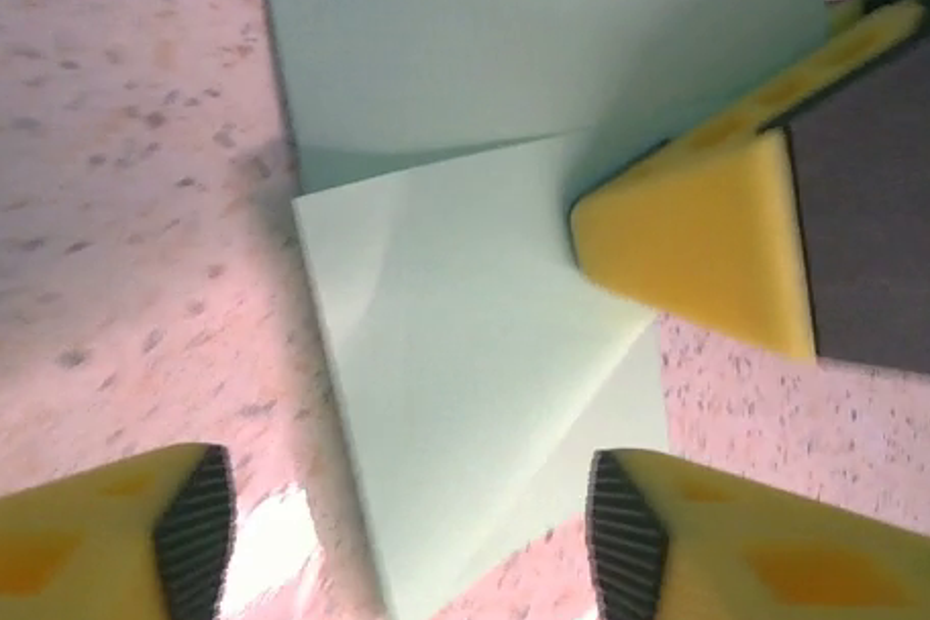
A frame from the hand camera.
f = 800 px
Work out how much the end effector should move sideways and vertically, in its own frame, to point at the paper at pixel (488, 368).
Move the gripper 16 mm to the right and 36 mm down.
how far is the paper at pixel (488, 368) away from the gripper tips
It's 76 mm.
